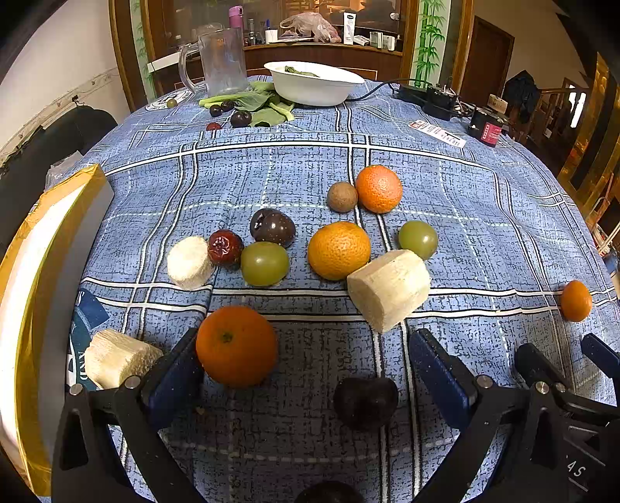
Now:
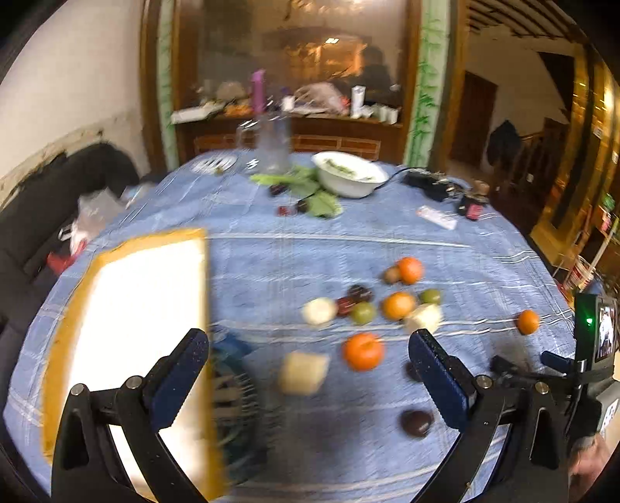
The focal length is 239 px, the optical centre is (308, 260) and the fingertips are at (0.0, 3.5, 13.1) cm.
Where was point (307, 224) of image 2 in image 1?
[236, 134]
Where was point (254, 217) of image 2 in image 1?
[177, 138]
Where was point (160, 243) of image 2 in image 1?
[69, 190]
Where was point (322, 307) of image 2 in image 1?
[189, 251]
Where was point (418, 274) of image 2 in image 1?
[393, 195]
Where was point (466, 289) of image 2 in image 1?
[483, 231]
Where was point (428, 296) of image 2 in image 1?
[411, 238]
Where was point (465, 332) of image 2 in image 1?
[479, 312]
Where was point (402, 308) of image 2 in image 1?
[343, 256]
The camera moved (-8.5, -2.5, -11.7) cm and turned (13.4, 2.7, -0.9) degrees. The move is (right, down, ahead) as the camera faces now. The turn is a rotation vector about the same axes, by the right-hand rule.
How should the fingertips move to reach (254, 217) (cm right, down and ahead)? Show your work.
Same point in image 1: (177, 138)
Lens distortion: too large to triangulate
Depth by eye ~ 36.3 cm
Right of the camera ~ -8.6 cm
Down from the camera ~ -6.8 cm
From the fingertips = (right, down, depth) - fingertips = (-8.6, -6.8, 36.3) - (0.0, 3.5, 13.1) = (-8.6, -10.3, 23.2) cm
Would the fingertips close on that exact spot? no
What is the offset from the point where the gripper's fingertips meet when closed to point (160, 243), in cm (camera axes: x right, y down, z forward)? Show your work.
Same point in image 1: (69, 190)
Lens distortion: too large to triangulate
Depth by eye ~ 27.1 cm
Right of the camera ~ -19.6 cm
Down from the camera ~ -2.3 cm
From the fingertips = (right, down, depth) - fingertips = (-19.6, -2.3, 27.1) - (0.0, 3.5, 13.1) = (-19.6, -5.8, 14.0) cm
Would the fingertips close on that exact spot? no
